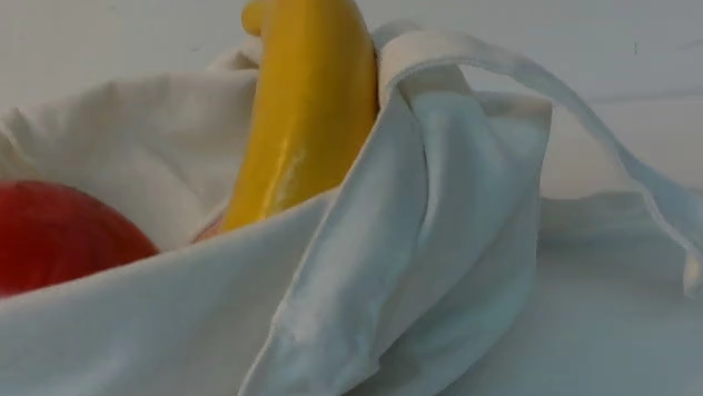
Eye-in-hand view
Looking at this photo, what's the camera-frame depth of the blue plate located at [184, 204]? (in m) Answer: No blue plate visible.
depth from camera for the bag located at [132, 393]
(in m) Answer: 0.248
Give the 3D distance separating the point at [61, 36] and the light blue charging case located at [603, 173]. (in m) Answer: Not found.
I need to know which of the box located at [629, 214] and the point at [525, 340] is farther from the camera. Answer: Can't see any box.
